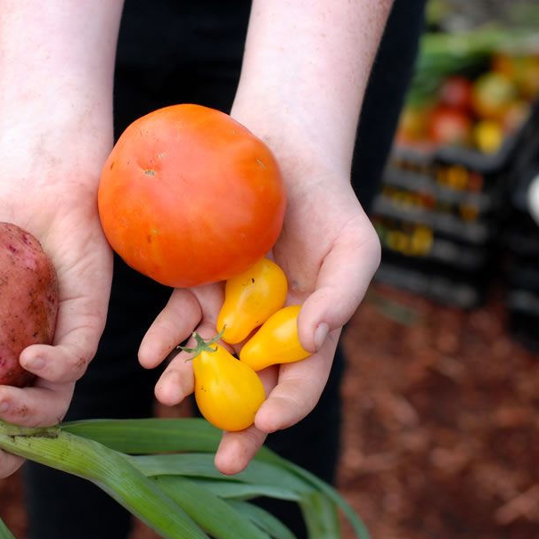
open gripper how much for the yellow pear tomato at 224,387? about 0.033 m
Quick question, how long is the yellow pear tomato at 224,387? about 0.054 m
